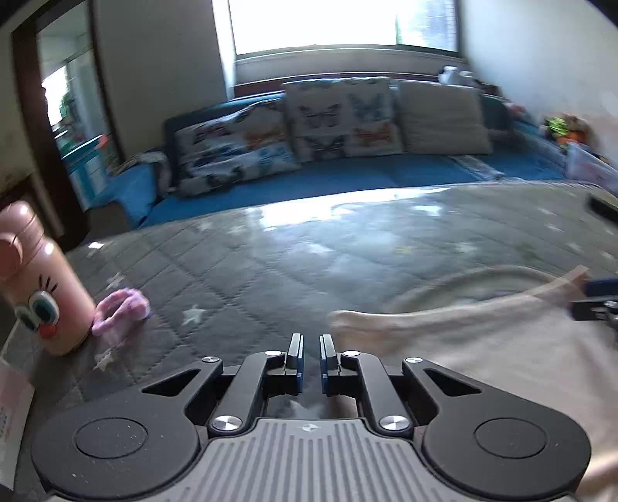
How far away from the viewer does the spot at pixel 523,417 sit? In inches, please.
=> around 2.0 in
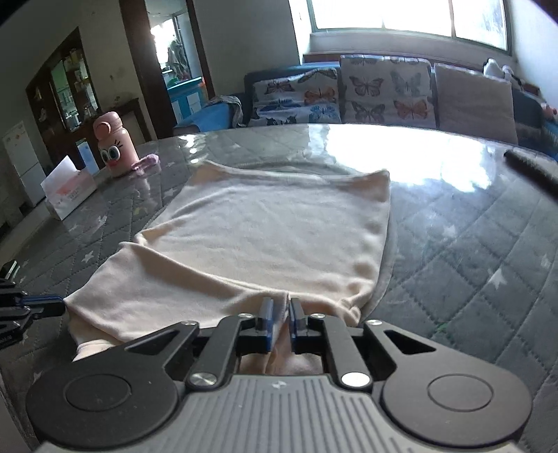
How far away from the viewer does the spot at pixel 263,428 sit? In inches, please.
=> around 1.6 in
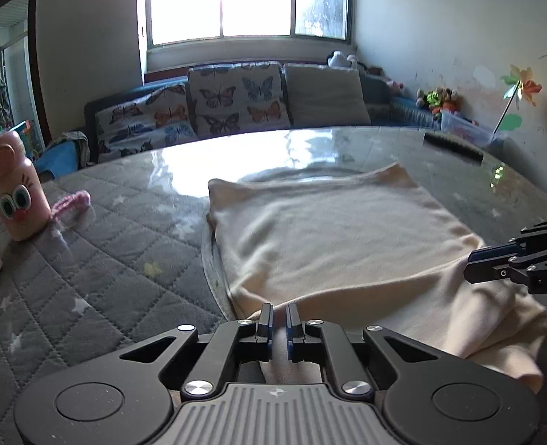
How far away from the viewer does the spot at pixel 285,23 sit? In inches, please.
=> around 88.1 in
